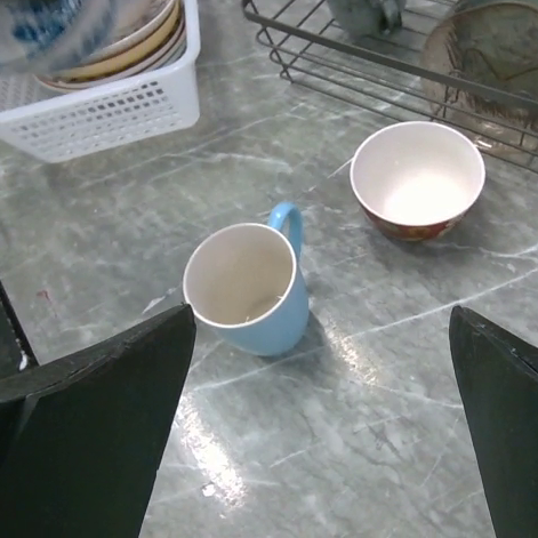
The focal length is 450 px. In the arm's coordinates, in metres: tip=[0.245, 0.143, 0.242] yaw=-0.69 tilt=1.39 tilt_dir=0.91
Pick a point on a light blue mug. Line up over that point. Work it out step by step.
Light blue mug: at (243, 287)
Going straight down, the gripper lands at: (370, 431)
Error right in the picture: about -0.101 m
Error up in the picture: about 0.110 m
Picture right, in the arm's axes = (cos(yaw), sin(yaw)) = (cos(-0.69), sin(-0.69)) = (0.771, -0.637)
Picture up, in the arm's axes = (-sin(yaw), cos(yaw)) = (0.637, 0.771)
Move = error right * picture right + error up * picture up = -0.101 * (0.771, -0.637) + 0.110 * (0.637, 0.771) = (-0.008, 0.149) m
New position = tip + move = (0.245, 0.143) + (-0.008, 0.149) = (0.237, 0.292) m
Length of the move = sqrt((-0.008)^2 + 0.149^2) = 0.149 m
Lined up before the move (within 0.02 m)? 0.149 >= 0.02, so no
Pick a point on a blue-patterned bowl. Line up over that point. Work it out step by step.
Blue-patterned bowl: at (10, 34)
Going straight down, the gripper lands at: (370, 431)
Error right in the picture: about -0.184 m
Error up in the picture: about 0.181 m
Picture right, in the arm's axes = (cos(yaw), sin(yaw)) = (cos(-0.69), sin(-0.69)) = (0.771, -0.637)
Picture up, in the arm's axes = (-sin(yaw), cos(yaw)) = (0.637, 0.771)
Move = error right * picture right + error up * picture up = -0.184 * (0.771, -0.637) + 0.181 * (0.637, 0.771) = (-0.027, 0.257) m
New position = tip + move = (0.245, 0.143) + (-0.027, 0.257) = (0.218, 0.400) m
Length of the move = sqrt((-0.027)^2 + 0.257^2) = 0.258 m
Lined up before the move (within 0.02 m)? 0.258 >= 0.02, so no
